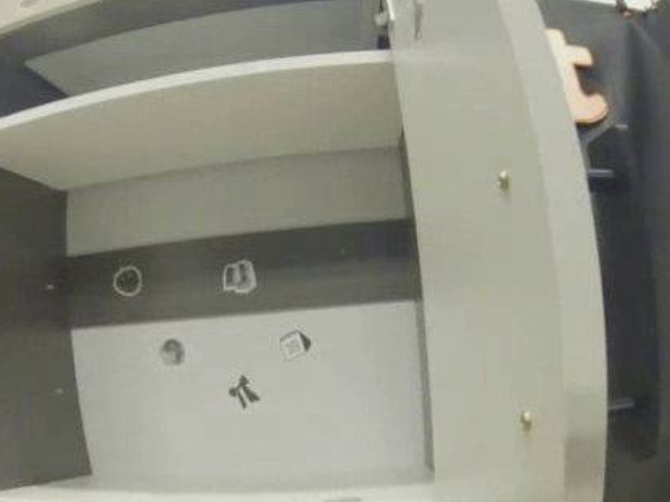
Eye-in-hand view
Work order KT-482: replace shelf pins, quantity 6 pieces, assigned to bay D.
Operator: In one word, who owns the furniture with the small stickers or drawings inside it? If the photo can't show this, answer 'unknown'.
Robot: unknown
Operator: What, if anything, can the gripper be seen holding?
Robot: nothing that can be seen
Operator: Could you estimate how far point (553, 319) is from the camera (mm)?
Robot: 150
Operator: For the log: distance between point (553, 319) and the grey shoe cabinet at (203, 115) (mm)?
Robot: 472
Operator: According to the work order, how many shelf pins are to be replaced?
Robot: 6 pieces
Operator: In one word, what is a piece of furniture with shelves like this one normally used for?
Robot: storage
